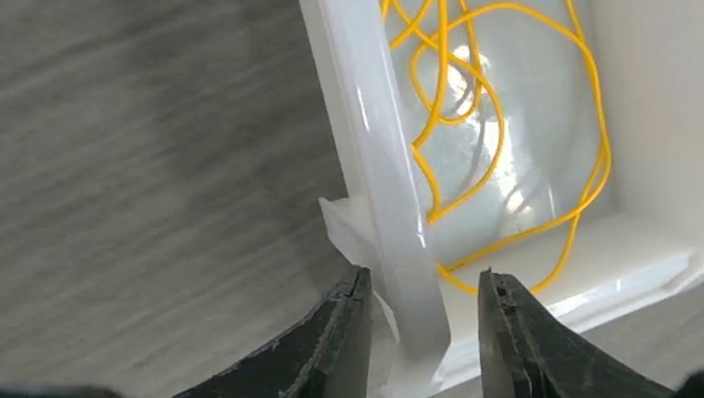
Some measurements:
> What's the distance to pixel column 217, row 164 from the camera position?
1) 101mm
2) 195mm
2
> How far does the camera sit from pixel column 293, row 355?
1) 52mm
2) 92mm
2
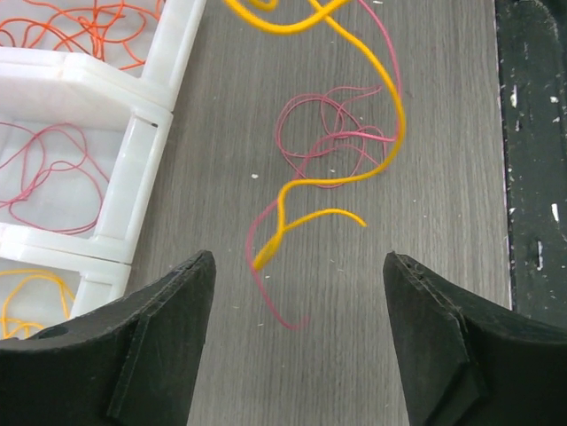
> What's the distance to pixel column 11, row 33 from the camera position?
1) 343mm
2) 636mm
1
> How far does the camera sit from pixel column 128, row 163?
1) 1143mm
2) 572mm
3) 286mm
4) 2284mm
3
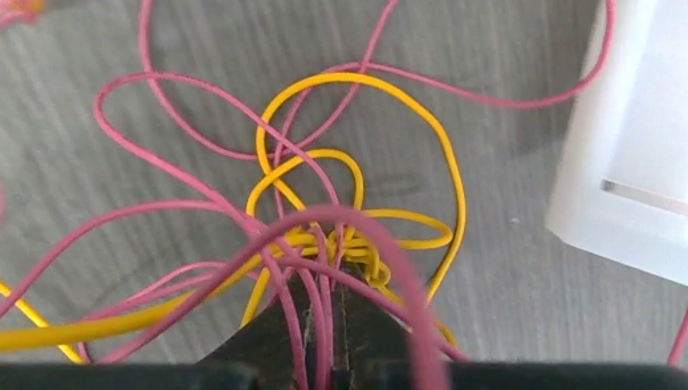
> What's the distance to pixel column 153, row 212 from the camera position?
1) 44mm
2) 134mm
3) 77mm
2
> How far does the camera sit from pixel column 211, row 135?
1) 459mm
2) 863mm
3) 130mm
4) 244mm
3
